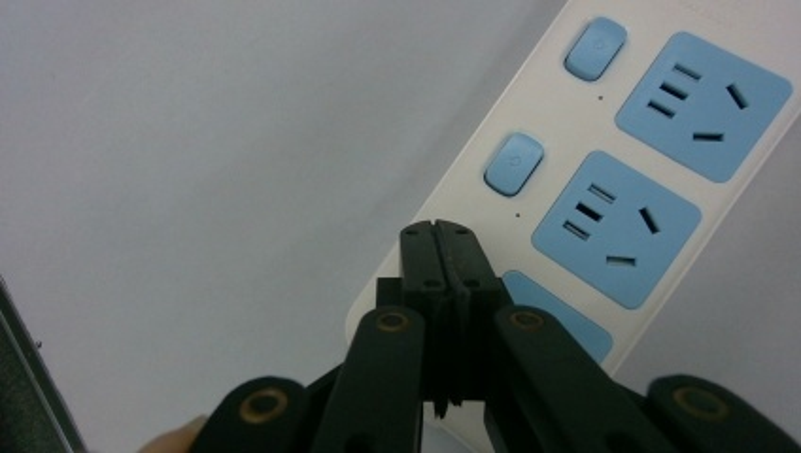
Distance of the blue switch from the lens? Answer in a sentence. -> The distance between the lens and the blue switch is 4.8 in.
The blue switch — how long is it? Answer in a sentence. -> In real life, the blue switch is about 0.7 in long.
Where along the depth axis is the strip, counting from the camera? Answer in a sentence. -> The range from the camera to the strip is 4.6 in.
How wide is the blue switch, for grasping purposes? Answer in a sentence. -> Measured across, the blue switch comes to 0.5 in.
